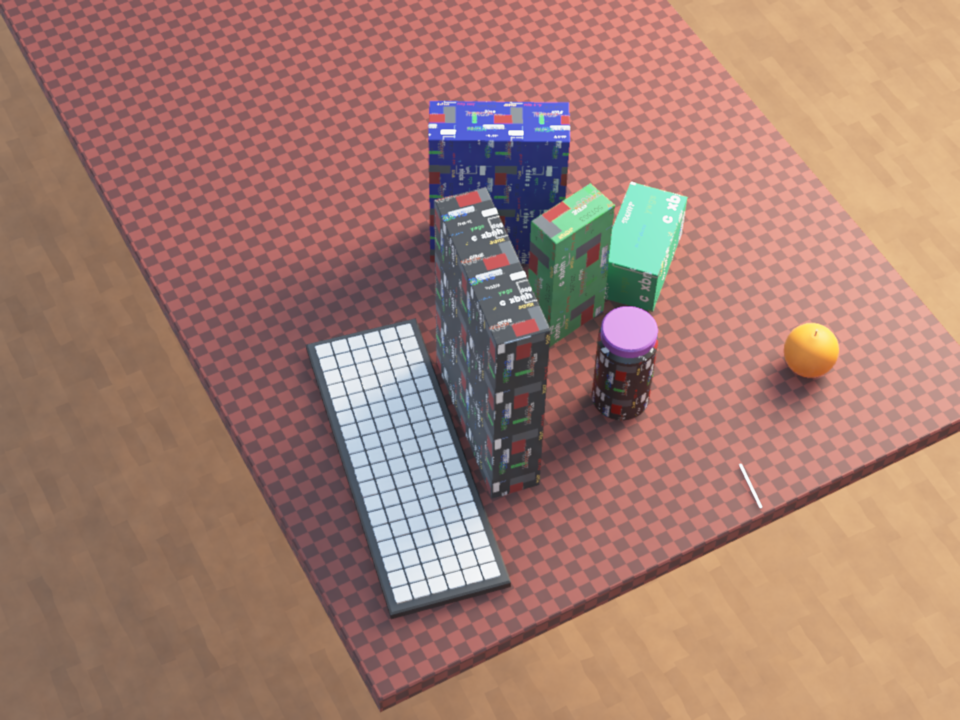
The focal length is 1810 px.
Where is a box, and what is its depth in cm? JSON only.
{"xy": [571, 260], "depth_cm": 196.8}
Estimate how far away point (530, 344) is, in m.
1.74
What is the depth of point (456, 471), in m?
1.96
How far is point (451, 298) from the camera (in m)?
1.88
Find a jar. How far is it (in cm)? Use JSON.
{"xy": [624, 363], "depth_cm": 192.2}
